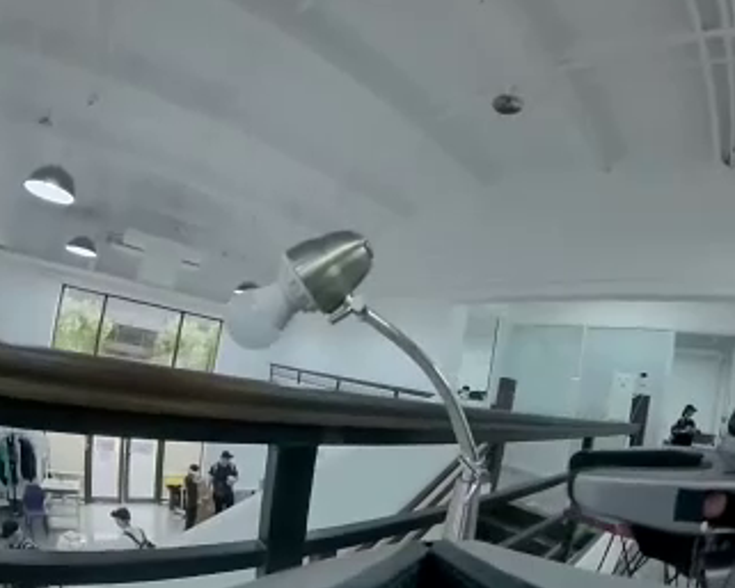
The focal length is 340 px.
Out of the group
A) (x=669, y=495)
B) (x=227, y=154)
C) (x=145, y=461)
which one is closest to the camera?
(x=669, y=495)

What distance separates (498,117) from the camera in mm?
3562

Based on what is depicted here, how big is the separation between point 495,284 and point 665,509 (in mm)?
4391

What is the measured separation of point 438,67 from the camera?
3192 millimetres

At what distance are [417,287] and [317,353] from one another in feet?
10.628

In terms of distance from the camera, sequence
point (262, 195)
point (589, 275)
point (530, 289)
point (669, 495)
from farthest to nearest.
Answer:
point (262, 195) → point (530, 289) → point (589, 275) → point (669, 495)

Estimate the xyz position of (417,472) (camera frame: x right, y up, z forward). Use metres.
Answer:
(0.431, -1.603, 2.805)

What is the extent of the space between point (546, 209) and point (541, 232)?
306 mm

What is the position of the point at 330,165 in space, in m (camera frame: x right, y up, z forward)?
(-0.540, 1.849, 5.054)

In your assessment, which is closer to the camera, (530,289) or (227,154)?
(530,289)

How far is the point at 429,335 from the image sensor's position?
5.234 m

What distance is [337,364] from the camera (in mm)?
6862

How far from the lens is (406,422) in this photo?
0.589 meters

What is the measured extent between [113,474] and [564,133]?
10.515 m

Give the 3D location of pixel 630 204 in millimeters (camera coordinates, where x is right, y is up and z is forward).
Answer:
(2758, 1105, 3148)

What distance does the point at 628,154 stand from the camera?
3.193 m

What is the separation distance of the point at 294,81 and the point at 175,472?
8680mm

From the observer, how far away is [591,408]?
454.8cm

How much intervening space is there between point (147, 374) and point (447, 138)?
4.381m

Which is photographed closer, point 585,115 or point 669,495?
point 669,495

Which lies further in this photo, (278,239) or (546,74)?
(278,239)

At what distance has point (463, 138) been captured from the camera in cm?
402.3

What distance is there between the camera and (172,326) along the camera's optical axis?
8.378 meters
